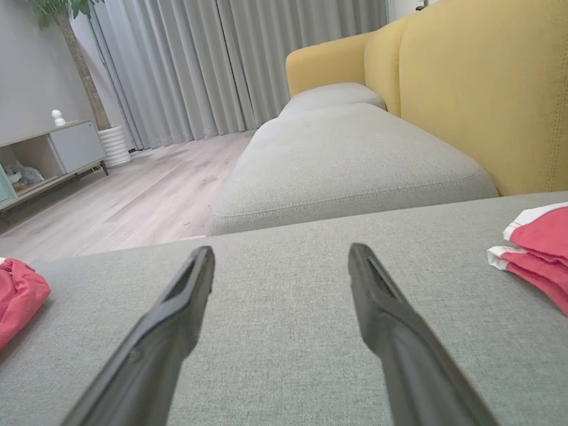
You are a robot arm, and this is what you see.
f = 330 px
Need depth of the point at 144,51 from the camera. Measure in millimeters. 3524
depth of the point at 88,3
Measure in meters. 2.801
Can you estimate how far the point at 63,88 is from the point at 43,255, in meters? 2.177
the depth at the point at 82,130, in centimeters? 267.8
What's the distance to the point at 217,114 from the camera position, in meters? 3.703
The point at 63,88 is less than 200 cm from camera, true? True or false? False
